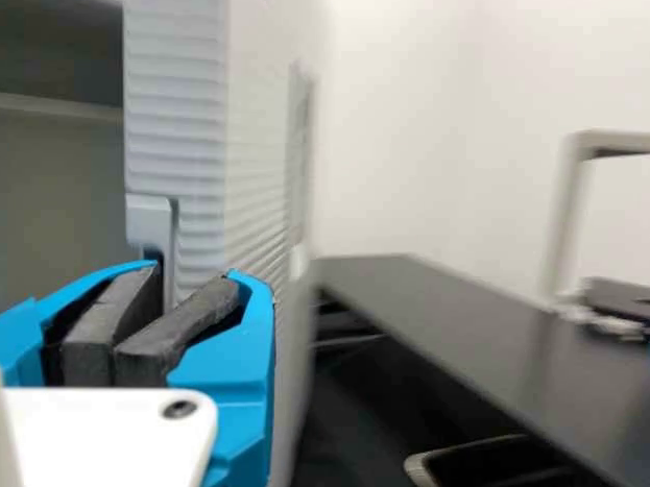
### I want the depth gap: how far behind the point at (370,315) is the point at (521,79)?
The point at (521,79) is 15.1 inches farther back.

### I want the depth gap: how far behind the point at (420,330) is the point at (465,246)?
The point at (465,246) is 20.9 inches farther back.

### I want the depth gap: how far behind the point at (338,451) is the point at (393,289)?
The point at (393,289) is 4.3 inches farther back.

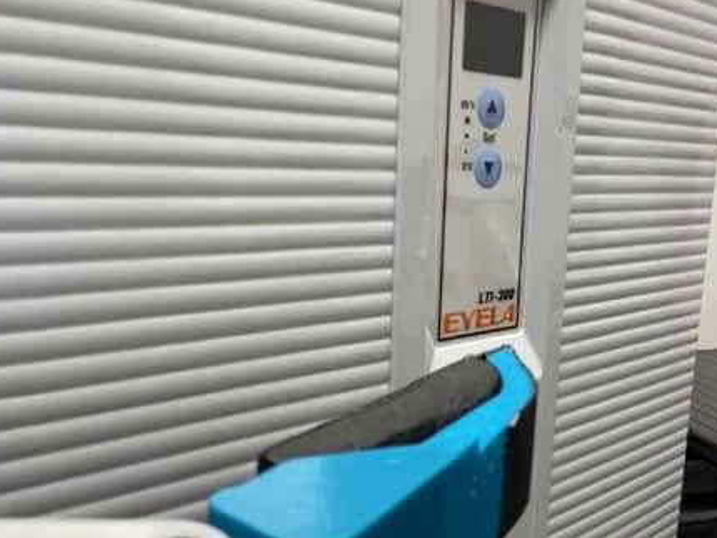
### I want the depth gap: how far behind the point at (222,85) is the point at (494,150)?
The point at (494,150) is 2.2 inches farther back.

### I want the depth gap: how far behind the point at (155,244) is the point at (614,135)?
The point at (614,135) is 3.7 inches farther back.

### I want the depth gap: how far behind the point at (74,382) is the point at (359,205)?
The point at (359,205) is 1.5 inches farther back.

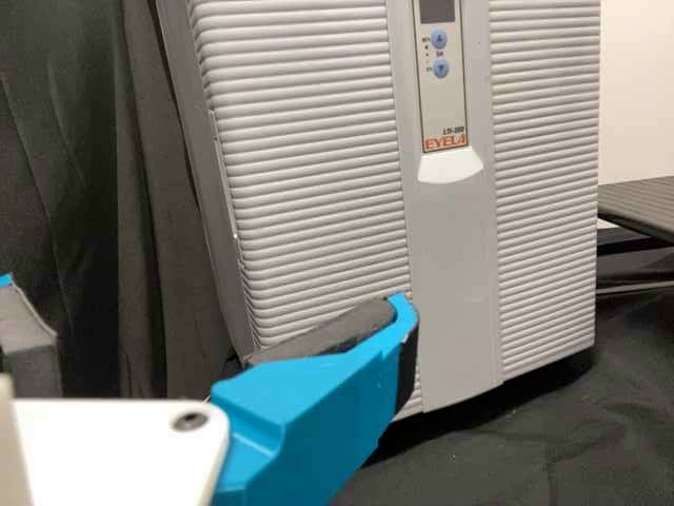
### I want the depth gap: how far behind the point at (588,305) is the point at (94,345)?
The point at (94,345) is 4.6 inches farther back.

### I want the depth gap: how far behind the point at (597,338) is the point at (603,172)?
The point at (603,172) is 5.4 inches farther back.

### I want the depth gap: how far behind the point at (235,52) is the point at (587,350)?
The point at (587,350) is 7.2 inches farther back.

